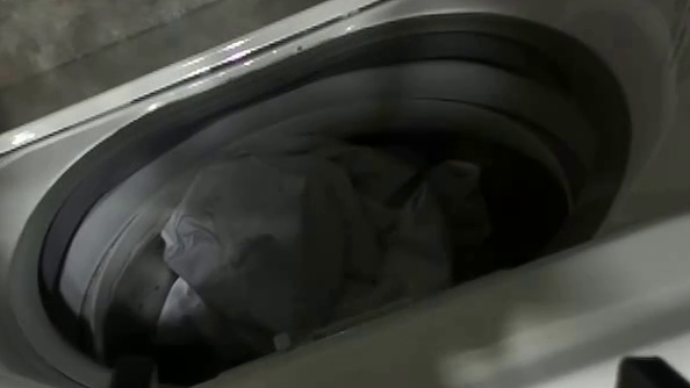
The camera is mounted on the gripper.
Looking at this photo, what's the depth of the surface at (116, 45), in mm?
1145
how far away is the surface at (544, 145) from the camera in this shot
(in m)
0.798
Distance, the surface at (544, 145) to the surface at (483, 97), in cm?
7.3
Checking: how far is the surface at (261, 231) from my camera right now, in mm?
817
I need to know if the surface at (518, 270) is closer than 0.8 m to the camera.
yes
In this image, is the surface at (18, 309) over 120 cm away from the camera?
no
